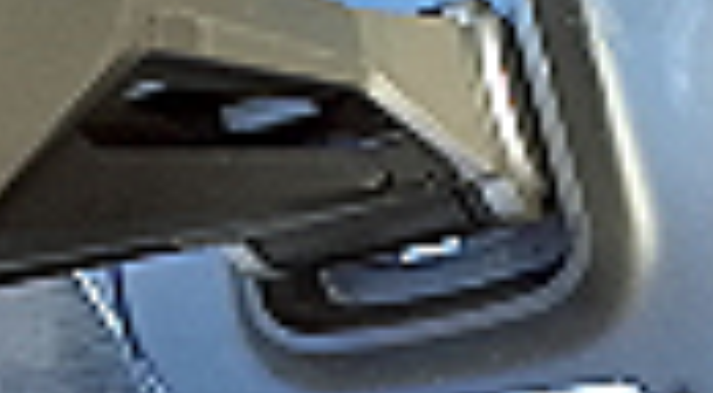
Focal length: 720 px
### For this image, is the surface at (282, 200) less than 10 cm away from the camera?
no

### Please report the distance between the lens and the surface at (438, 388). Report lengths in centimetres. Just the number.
43.0

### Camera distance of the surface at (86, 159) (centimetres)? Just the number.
15.6

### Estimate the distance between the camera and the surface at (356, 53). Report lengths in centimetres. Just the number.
26.9

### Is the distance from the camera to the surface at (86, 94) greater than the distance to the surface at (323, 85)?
no

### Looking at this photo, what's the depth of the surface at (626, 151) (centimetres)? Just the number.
39.1

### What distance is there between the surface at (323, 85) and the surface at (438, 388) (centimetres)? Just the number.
24.5

